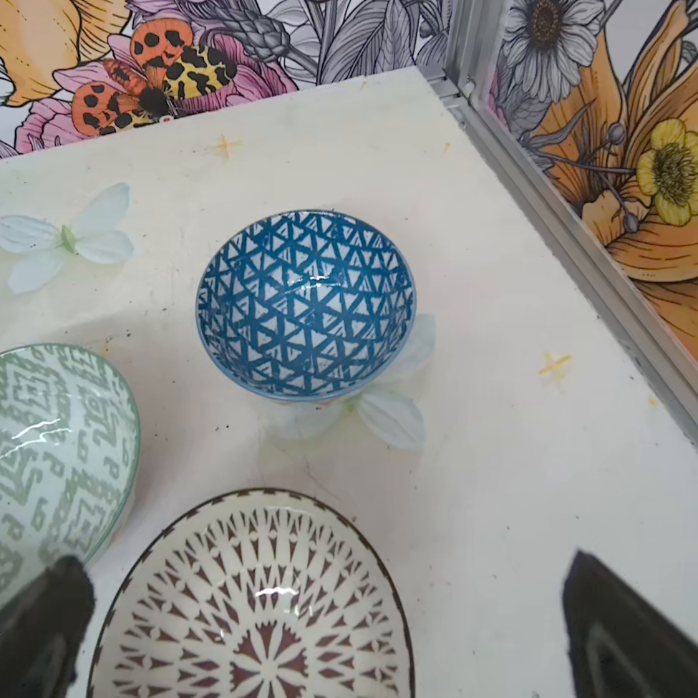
the dark blue bowl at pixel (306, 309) distance to camera - 305 mm
